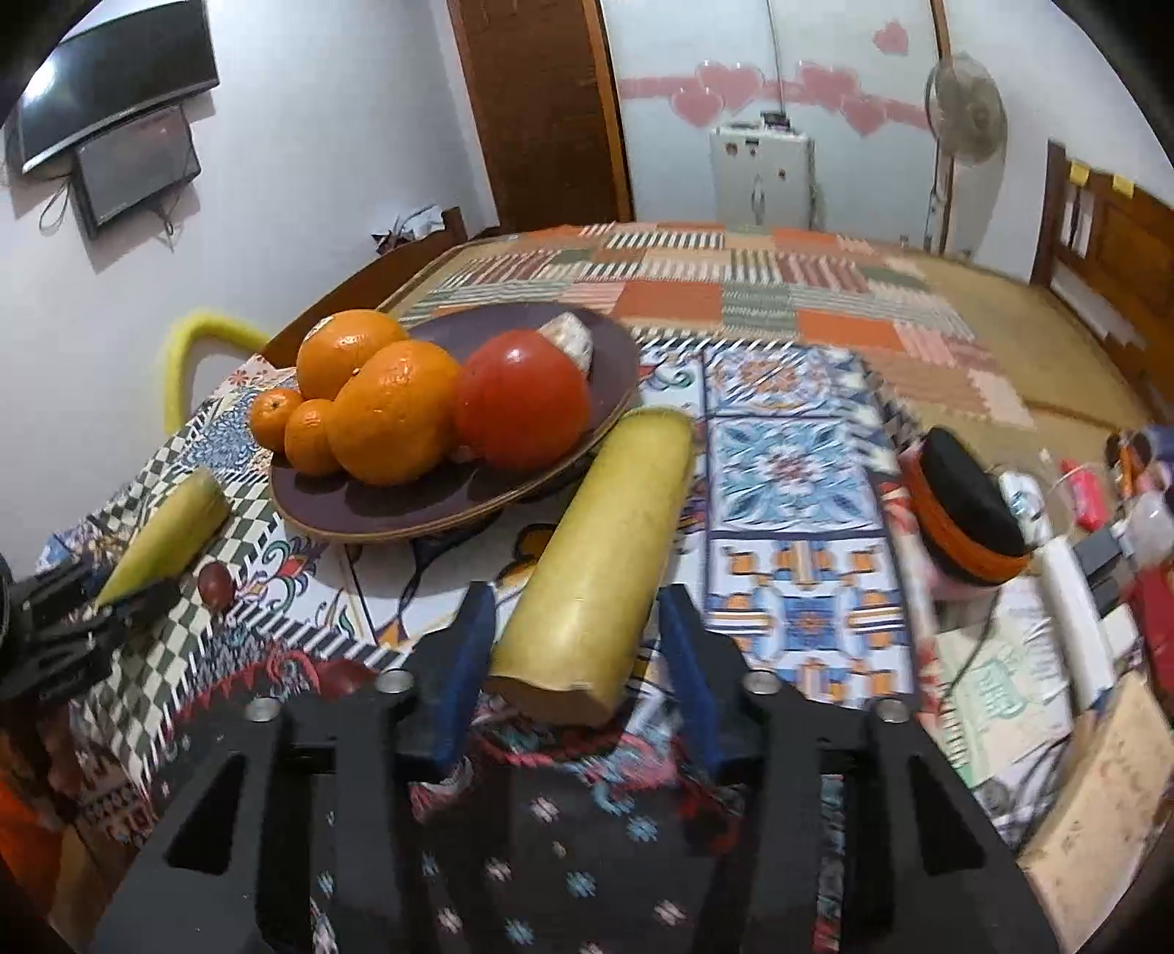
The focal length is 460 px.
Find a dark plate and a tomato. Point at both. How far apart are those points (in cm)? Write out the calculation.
Dark plate: at (336, 508), depth ≈ 17.6 cm
Tomato: at (523, 402), depth ≈ 13.9 cm
Offset across the image ≈ 9.3 cm
Depth offset = 17.6 − 13.9 = 3.7 cm
Distance = √(offset across the image² + depth offset²) = √(9.3² + 3.7²) = 10.0 cm
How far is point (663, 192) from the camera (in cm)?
167.6
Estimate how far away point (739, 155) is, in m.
1.193
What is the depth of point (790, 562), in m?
0.141
